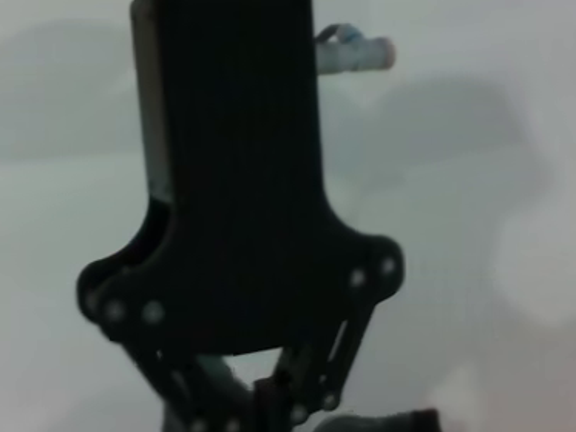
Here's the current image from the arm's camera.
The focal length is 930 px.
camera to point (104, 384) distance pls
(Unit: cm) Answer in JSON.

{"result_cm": 34.1}

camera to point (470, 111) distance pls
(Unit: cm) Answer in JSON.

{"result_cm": 44.9}

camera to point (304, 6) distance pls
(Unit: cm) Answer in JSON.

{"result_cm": 20.6}

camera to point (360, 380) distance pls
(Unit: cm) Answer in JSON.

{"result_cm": 34.0}

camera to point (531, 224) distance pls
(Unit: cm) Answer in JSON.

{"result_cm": 39.4}

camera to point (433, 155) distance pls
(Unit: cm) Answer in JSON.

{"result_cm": 42.7}

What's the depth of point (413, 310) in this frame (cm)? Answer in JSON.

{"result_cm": 36.3}

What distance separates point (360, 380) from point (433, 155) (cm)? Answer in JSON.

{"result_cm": 12.9}

